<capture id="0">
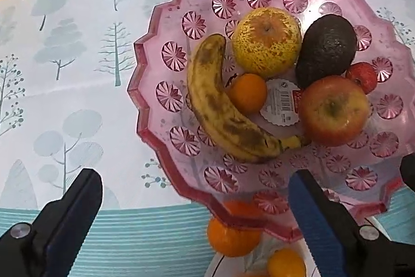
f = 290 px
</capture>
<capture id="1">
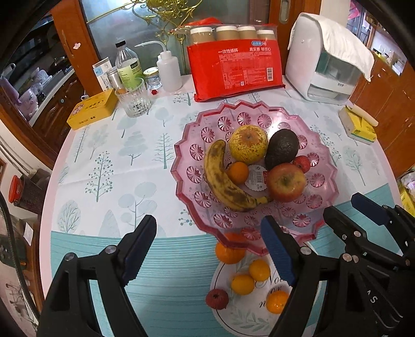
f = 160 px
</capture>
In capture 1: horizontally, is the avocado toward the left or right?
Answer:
Right.
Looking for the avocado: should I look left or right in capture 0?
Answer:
Right.
